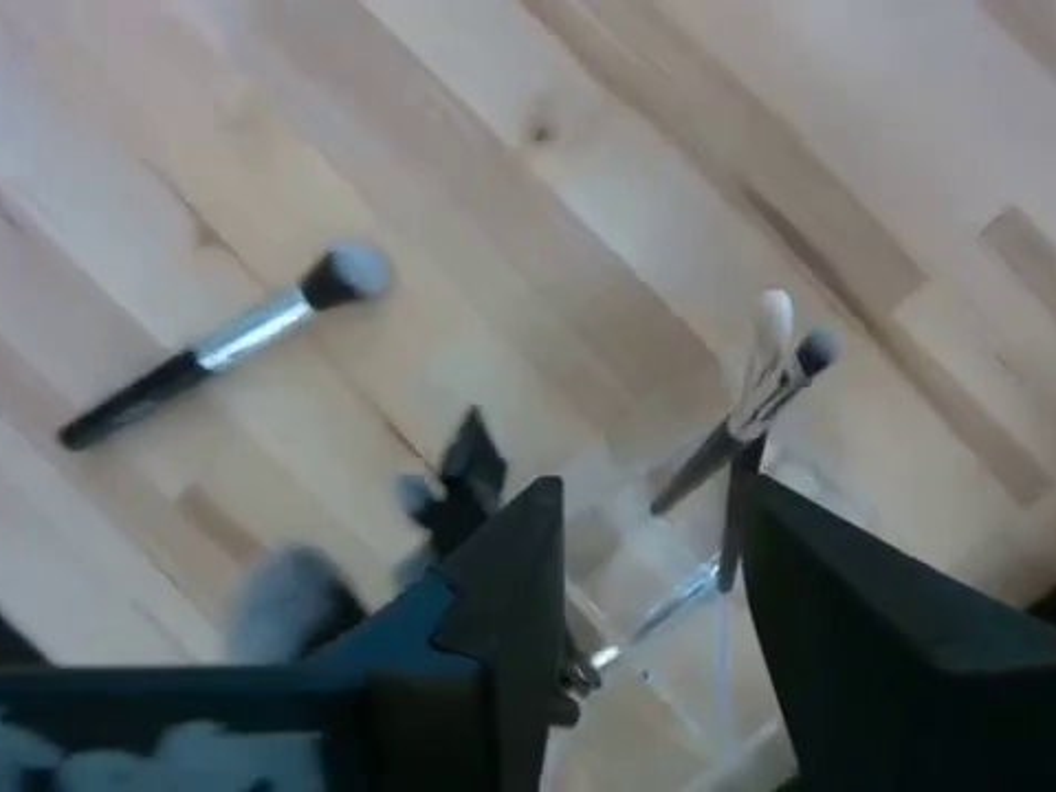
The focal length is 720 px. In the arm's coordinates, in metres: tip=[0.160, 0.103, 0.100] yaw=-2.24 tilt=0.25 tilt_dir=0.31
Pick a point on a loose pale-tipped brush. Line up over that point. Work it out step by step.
Loose pale-tipped brush: at (227, 348)
Going straight down, the gripper lands at: (710, 369)
Offset right in the image ≈ -0.156 m
Offset up in the image ≈ 0.004 m
Image right, in the arm's axes = (cos(yaw), sin(yaw)) = (cos(-2.24), sin(-2.24)) = (-0.620, -0.784)
Image up, in the arm's axes = (-sin(yaw), cos(yaw)) = (0.784, -0.620)
Move = offset right · image right + offset up · image up = -0.156 · (-0.620, -0.784) + 0.004 · (0.784, -0.620) = (0.100, 0.120) m
Target = tip + move = (0.160, 0.103) + (0.100, 0.120) = (0.260, 0.223) m
Distance to move = √(0.100² + 0.120²) = 0.156 m
Lined up already (within 0.02 m)? 0.156 ≥ 0.02, so no
